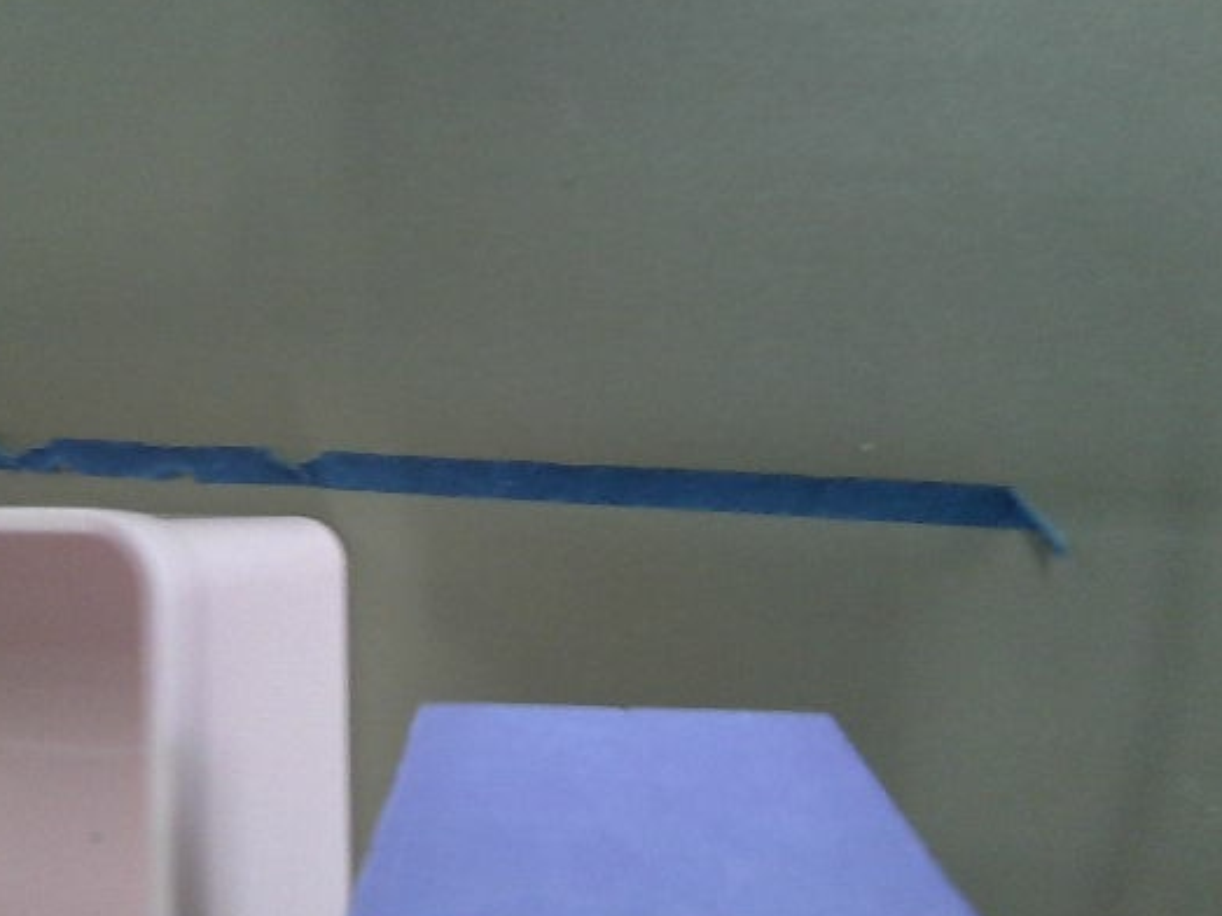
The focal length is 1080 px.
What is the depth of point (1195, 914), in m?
0.240
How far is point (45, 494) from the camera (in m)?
0.299
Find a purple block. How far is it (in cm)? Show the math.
Pixel: (559, 840)
Endpoints: (375, 842), (919, 842)
Apparent span = 919 - 375 = 544 px
Physical span ≈ 5.3 cm
Depth = focal length · physical span / apparent span = 1080 · 5.3 / 544 = 10.5 cm
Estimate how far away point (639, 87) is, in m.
0.268
